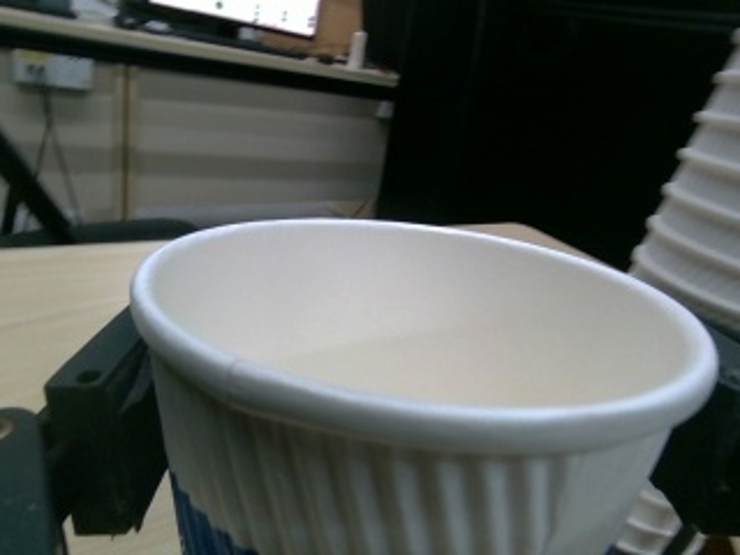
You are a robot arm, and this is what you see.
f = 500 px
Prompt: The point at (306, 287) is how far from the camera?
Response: 97 millimeters

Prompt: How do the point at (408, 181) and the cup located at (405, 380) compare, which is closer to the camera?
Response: the cup located at (405, 380)

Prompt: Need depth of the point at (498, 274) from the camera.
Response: 100 millimeters

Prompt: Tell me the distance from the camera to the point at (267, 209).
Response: 1822 millimeters

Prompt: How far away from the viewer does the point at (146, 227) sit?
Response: 962 millimeters

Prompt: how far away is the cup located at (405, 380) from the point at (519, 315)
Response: 26 millimeters

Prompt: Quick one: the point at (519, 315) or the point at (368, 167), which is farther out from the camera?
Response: the point at (368, 167)

